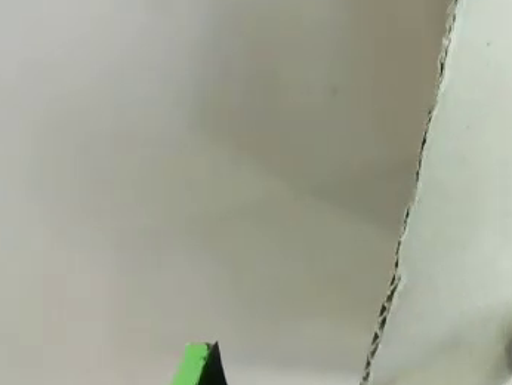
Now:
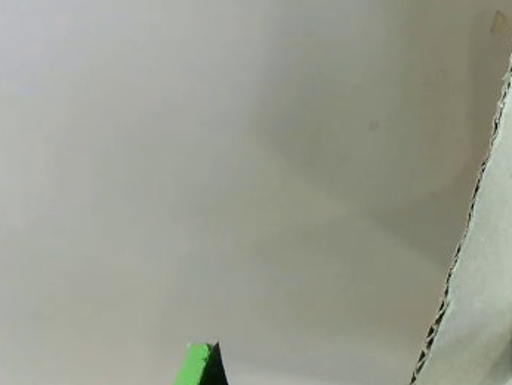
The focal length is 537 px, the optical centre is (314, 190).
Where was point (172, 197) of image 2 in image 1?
[123, 180]
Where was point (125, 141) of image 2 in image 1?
[68, 124]
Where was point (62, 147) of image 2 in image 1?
[4, 136]
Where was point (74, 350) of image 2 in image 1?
[38, 348]
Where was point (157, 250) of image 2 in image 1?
[113, 237]
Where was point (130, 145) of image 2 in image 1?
[75, 128]
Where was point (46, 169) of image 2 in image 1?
out of view
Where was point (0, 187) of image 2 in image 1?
out of view
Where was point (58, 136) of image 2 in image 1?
out of view
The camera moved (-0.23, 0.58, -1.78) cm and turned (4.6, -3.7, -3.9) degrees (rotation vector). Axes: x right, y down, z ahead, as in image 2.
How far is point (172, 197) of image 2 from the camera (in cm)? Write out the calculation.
Match in image 1: (123, 180)
Lens distortion: too large to triangulate
Depth ≈ 27.6 cm
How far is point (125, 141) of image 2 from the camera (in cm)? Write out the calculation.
Match in image 1: (68, 124)
Lens distortion: too large to triangulate
Depth ≈ 26.5 cm
